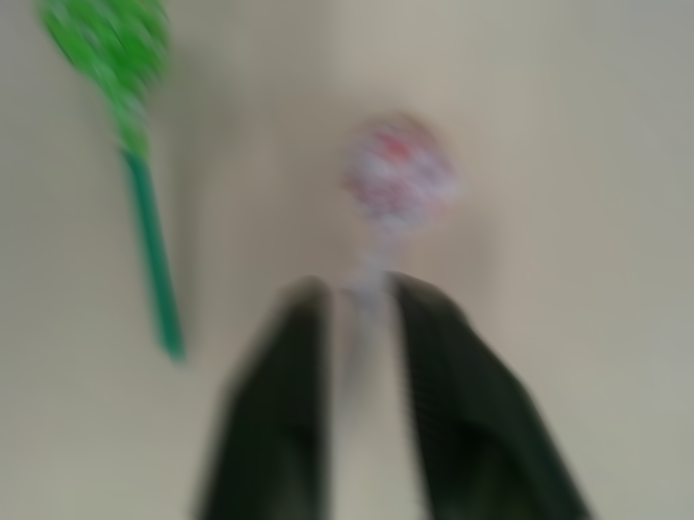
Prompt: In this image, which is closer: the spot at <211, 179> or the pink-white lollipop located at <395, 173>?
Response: the pink-white lollipop located at <395, 173>

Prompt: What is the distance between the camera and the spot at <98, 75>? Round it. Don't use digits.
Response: eleven centimetres

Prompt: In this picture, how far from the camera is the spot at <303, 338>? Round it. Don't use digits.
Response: seven centimetres

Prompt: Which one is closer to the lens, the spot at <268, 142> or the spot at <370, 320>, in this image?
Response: the spot at <370, 320>

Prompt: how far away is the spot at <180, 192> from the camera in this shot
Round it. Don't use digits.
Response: twelve centimetres

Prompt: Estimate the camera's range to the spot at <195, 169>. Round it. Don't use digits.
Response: thirteen centimetres

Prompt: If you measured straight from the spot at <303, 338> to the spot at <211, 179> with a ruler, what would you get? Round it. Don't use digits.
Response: seven centimetres

